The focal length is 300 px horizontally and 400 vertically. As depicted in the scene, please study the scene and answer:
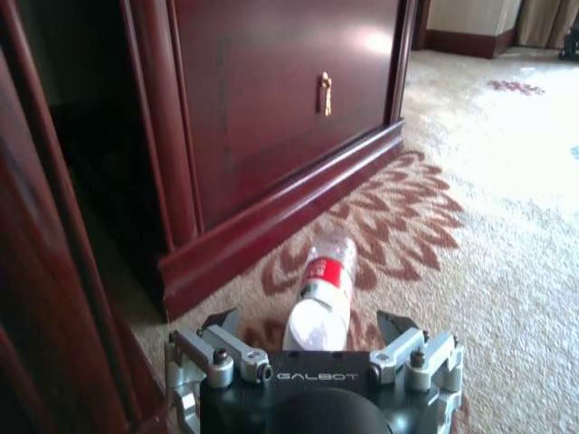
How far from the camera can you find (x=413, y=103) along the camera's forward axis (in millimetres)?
1055

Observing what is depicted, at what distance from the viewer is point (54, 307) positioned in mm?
154

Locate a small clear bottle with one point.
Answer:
(323,293)

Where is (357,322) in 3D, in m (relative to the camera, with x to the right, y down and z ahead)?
(0.083, 0.096, 0.374)

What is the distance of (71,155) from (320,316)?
603 millimetres

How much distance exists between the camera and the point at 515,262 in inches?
17.94

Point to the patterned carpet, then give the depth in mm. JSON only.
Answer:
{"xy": [506, 272], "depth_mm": 440}

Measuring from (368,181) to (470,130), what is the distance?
0.452m

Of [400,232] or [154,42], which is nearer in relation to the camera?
[154,42]

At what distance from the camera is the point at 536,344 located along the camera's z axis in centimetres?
35.3

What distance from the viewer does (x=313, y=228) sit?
0.521 meters

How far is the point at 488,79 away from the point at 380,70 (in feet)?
3.525

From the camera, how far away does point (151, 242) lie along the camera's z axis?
362mm

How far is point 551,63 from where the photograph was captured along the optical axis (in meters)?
1.632

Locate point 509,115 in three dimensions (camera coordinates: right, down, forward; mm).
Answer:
(727, -269, 976)

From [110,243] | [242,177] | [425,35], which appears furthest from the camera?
[425,35]

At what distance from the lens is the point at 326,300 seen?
30.8cm

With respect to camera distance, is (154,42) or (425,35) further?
(425,35)

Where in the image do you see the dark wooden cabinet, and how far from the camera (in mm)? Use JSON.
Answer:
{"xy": [271, 108], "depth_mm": 418}

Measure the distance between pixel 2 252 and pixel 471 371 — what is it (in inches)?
15.88
